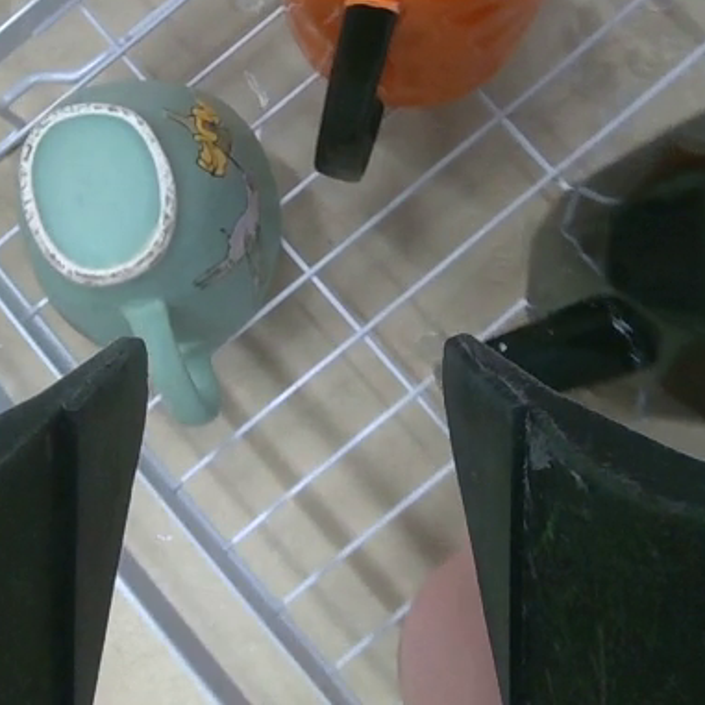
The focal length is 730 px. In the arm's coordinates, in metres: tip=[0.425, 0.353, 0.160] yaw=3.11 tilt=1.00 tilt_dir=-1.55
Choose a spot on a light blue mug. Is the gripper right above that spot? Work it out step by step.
Light blue mug: pixel (148, 195)
Going straight down, the gripper lands at: (325, 347)
Error right in the image ≈ -0.041 m
Error up in the image ≈ 0.040 m
Image right, in the arm's axes = (cos(yaw), sin(yaw)) = (cos(3.11), sin(3.11)) = (-1.000, 0.032)
Image up, in the arm's axes = (-sin(yaw), cos(yaw)) = (-0.032, -1.000)
Move = error right × image right + error up × image up = -0.041 × (-1.000, 0.032) + 0.040 × (-0.032, -1.000) = (0.040, -0.041) m
Goal = tip + move = (0.425, 0.353) + (0.040, -0.041) = (0.465, 0.312) m
Distance to move = √(0.040² + (-0.041)²) = 0.057 m
Lined up (within 0.02 m)? 0.057 ≥ 0.02, so no
